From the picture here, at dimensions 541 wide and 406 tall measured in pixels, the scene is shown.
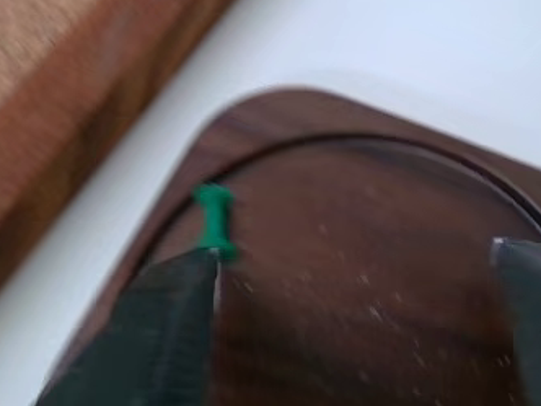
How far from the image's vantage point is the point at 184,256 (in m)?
0.102

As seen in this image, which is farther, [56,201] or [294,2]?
[294,2]

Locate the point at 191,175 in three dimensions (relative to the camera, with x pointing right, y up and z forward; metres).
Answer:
(-0.015, 0.005, 0.124)

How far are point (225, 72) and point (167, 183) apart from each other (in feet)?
0.108

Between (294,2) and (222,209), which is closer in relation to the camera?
(222,209)

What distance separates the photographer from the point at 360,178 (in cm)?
12.0

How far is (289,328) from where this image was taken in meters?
0.110

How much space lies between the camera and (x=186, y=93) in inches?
5.54

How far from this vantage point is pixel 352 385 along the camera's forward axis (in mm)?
105

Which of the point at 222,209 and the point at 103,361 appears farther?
the point at 222,209

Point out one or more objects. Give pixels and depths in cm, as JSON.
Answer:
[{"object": "tray", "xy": [437, 157], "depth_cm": 12.0}]

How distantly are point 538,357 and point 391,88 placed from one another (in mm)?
67

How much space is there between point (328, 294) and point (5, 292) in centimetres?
6.1

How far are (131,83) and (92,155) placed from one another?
0.055 ft

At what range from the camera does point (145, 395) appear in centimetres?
6.7

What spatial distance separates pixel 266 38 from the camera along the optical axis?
0.478ft

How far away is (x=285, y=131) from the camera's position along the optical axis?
125mm

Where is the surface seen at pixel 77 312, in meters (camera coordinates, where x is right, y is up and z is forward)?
(-0.036, -0.020, 0.121)
